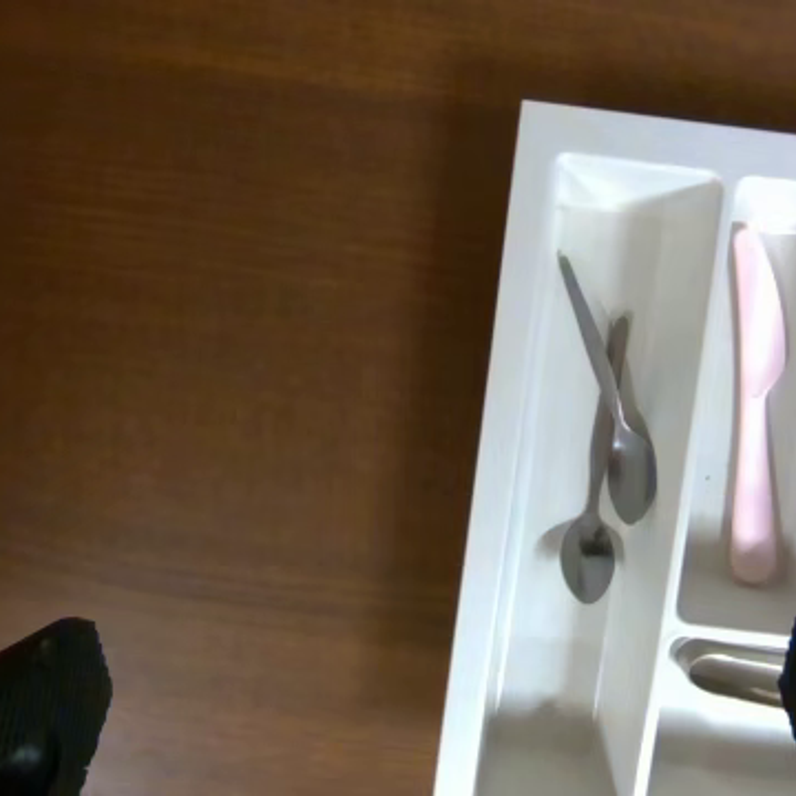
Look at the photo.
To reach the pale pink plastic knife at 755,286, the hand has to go right.
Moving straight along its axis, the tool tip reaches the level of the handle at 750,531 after 22 centimeters.
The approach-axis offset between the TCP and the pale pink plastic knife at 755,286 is 27 centimeters.
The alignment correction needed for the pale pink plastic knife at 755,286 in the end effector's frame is 15 centimeters right and 3 centimeters down.
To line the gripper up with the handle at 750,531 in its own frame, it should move 15 centimeters right and 14 centimeters down.
